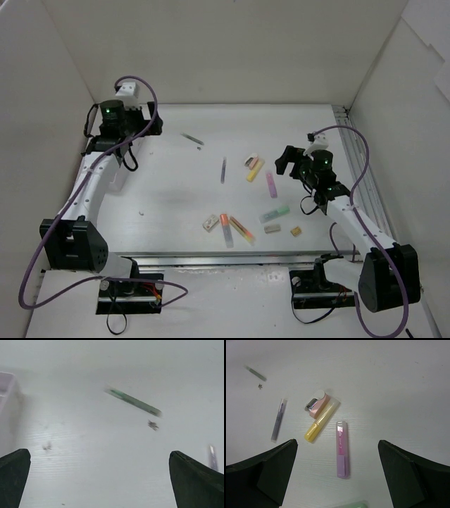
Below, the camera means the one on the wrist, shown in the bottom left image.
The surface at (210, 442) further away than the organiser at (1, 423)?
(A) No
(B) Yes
B
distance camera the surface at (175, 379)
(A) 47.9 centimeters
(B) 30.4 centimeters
A
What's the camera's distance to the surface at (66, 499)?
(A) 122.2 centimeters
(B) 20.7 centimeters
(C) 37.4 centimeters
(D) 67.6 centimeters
C
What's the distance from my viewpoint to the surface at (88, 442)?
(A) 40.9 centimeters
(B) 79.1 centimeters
A
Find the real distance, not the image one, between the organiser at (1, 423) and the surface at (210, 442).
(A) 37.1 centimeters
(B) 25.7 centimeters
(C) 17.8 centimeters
A
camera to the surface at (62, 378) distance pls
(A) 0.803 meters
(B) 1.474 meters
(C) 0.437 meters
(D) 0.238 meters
C
